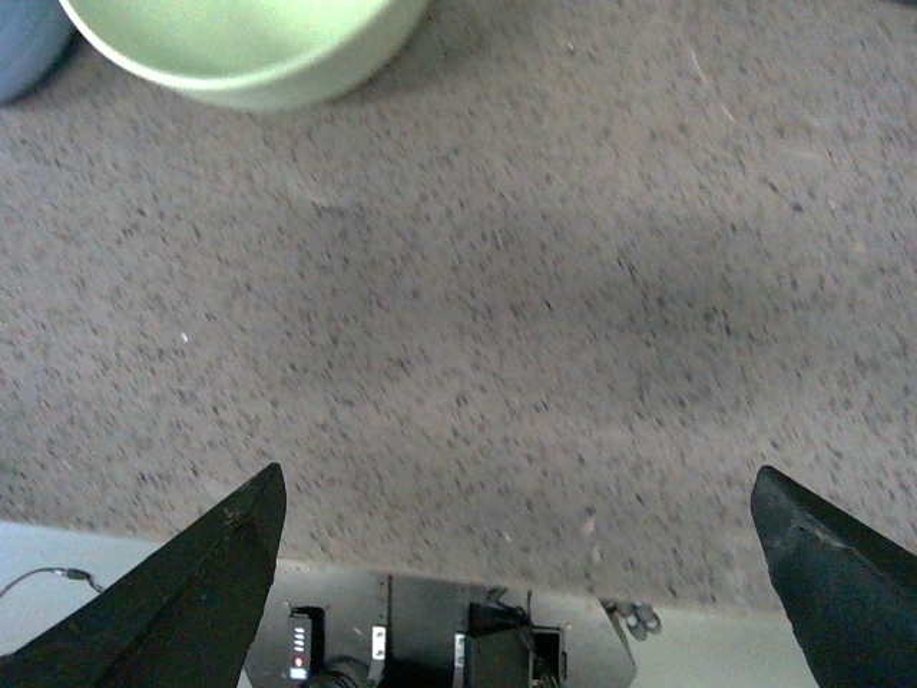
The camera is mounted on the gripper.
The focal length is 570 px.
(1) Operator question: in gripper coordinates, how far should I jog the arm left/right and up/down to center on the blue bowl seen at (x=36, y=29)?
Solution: Left by 0.168 m; up by 0.068 m.
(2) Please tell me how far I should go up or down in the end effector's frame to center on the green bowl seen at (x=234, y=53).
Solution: Up by 0.059 m.
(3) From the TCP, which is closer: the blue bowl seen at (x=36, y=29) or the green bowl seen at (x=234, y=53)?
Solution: The green bowl.
